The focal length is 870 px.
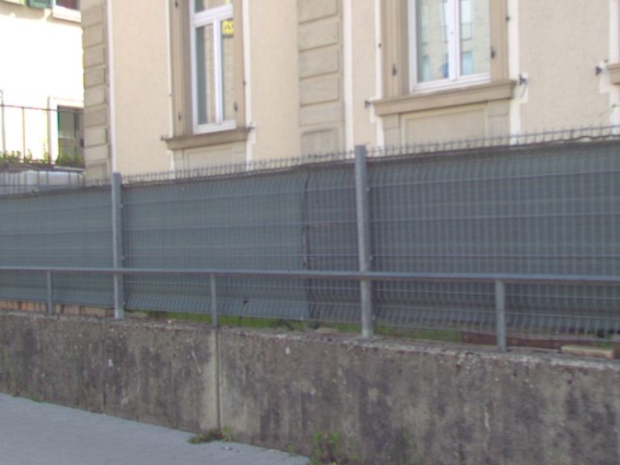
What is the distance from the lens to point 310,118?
9.13 metres

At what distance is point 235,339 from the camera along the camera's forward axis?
569 centimetres

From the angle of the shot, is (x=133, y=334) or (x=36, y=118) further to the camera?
(x=36, y=118)

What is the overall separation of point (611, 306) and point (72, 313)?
175 inches

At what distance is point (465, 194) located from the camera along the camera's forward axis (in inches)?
185

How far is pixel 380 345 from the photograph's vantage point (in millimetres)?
4862

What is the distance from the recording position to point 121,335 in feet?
21.5

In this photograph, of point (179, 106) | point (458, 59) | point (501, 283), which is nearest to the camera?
point (501, 283)

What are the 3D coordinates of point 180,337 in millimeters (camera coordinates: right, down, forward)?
(-904, 721, 6058)

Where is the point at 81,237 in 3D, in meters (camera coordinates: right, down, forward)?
(-1.92, 0.04, 7.28)

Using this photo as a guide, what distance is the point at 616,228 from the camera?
415cm

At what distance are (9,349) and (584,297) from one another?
532cm

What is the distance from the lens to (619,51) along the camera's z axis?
696 centimetres

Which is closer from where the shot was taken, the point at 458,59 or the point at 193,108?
the point at 458,59

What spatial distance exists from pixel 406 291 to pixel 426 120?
3593 millimetres

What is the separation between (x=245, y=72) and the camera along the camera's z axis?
1055cm

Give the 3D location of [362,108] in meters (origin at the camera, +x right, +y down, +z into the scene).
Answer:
(0.53, -1.21, 8.76)

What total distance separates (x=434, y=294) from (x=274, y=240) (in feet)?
4.25

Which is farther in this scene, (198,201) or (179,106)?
(179,106)

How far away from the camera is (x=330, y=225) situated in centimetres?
538

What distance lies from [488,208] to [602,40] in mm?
3135

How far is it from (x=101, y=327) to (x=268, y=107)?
4.37 m

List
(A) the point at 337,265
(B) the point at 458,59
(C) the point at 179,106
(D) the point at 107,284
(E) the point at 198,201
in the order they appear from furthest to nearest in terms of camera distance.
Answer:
(C) the point at 179,106 > (B) the point at 458,59 > (D) the point at 107,284 > (E) the point at 198,201 > (A) the point at 337,265
